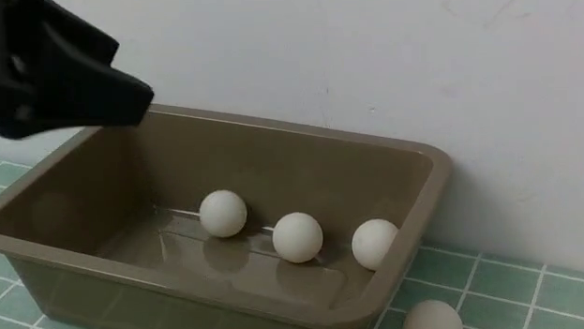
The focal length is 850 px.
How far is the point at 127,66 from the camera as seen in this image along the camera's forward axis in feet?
2.405

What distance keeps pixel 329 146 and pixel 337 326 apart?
0.204 m

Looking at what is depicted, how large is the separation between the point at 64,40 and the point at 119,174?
36.4 centimetres

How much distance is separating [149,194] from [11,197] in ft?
0.471

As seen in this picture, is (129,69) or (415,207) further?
(129,69)

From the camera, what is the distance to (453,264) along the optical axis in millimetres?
691

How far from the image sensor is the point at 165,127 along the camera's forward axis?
714 millimetres

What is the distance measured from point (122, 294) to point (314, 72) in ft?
0.759

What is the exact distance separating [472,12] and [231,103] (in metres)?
0.215

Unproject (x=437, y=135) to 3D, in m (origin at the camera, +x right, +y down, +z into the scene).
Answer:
(0.107, -0.021, 0.642)

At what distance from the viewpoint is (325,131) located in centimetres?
66.8

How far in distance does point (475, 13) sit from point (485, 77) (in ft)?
0.151

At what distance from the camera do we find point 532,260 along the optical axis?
0.665 m

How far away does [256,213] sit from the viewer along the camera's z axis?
713mm

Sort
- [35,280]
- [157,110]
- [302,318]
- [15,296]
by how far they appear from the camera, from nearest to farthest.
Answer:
[302,318] < [35,280] < [15,296] < [157,110]

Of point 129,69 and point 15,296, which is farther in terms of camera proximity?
point 129,69

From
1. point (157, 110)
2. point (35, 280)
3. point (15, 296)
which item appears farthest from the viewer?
point (157, 110)

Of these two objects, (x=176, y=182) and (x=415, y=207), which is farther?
(x=176, y=182)

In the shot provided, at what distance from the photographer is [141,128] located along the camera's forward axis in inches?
28.55

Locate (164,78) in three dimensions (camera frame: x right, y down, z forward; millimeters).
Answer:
(-109, -74, 723)

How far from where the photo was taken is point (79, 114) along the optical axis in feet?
1.290

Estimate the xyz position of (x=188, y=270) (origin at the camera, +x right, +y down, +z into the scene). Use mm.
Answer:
(-82, 85, 673)

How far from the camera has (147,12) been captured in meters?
0.699
